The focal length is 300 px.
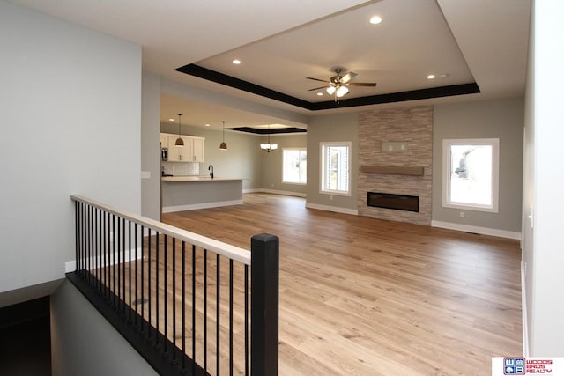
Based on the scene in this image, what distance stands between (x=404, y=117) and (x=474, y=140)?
153 cm

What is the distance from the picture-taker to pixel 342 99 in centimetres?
720

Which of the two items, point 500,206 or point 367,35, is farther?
point 500,206

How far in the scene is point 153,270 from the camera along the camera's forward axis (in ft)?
11.6

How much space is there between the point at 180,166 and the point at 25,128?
8.07 metres

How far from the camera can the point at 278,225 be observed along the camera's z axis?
21.0 feet

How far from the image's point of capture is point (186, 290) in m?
3.02

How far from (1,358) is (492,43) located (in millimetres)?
8877

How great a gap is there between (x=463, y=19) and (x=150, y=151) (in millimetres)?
4474

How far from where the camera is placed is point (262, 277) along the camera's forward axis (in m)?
1.30

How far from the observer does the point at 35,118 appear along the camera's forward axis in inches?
115

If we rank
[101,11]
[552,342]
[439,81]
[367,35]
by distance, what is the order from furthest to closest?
[439,81], [367,35], [101,11], [552,342]

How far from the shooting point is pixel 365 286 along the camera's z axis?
3.24m

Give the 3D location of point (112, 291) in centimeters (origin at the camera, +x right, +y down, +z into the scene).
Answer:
(-161, 98, 287)

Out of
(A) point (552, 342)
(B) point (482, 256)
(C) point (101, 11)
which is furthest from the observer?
(B) point (482, 256)

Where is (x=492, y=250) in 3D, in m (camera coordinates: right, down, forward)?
(3.34, 0.99, 4.81)

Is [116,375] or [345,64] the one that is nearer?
[116,375]

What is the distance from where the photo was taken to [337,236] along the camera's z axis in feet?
18.1

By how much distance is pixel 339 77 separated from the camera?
499cm

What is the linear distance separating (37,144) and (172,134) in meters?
7.45

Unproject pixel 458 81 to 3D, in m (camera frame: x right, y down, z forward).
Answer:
(3.20, -1.93, 5.49)

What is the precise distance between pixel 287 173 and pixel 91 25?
1029cm

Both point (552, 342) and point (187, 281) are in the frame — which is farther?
point (187, 281)
